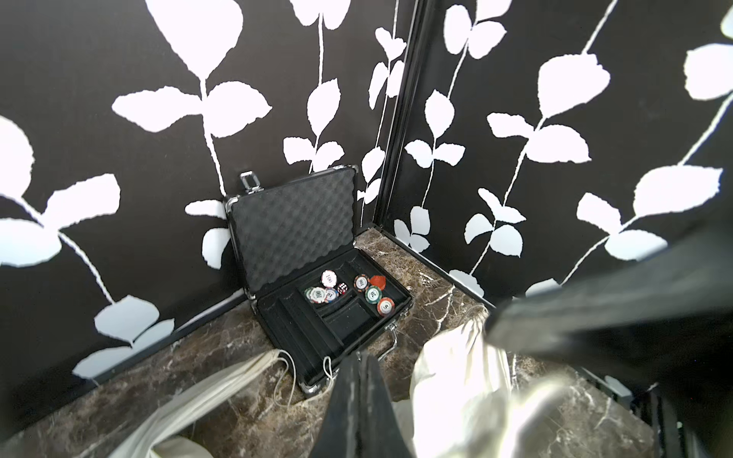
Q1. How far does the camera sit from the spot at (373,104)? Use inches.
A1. Maybe 24.7 in.

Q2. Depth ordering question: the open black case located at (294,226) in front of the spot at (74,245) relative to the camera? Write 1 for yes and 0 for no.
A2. 0

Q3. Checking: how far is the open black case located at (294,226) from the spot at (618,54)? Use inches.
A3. Approximately 25.0 in.

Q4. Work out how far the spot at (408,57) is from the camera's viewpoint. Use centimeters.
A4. I'd say 63.3 cm.

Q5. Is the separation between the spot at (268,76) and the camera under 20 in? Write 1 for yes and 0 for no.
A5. 1

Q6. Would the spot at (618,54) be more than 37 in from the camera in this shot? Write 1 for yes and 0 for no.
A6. 0

